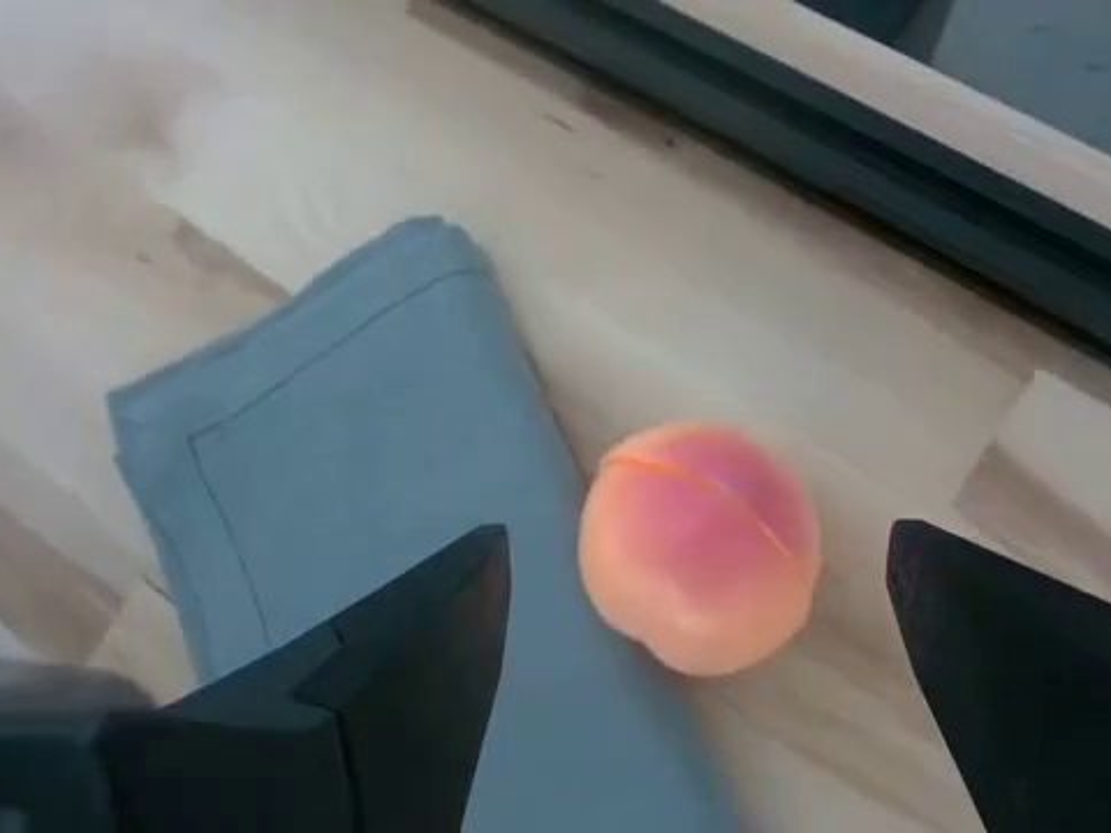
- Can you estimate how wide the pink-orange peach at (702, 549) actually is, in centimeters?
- 5.3 cm
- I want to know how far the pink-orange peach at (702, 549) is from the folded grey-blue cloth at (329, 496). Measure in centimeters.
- 10.4 cm
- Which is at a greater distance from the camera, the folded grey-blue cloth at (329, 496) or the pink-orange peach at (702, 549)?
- The folded grey-blue cloth
